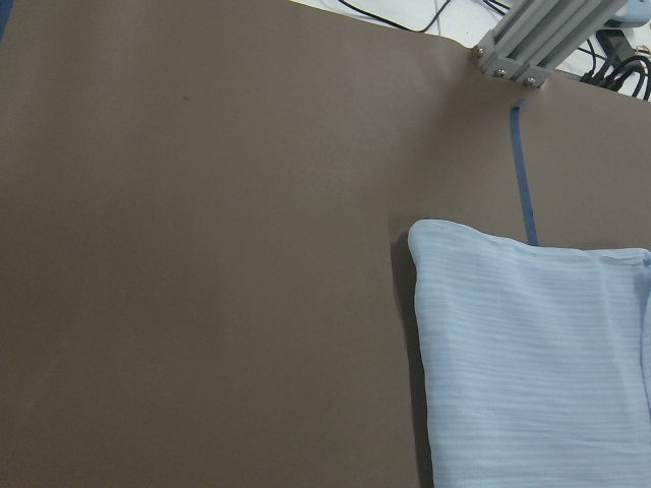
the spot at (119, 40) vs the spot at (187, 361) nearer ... spot at (187, 361)
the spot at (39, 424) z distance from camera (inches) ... 9.2
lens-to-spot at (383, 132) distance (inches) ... 14.6
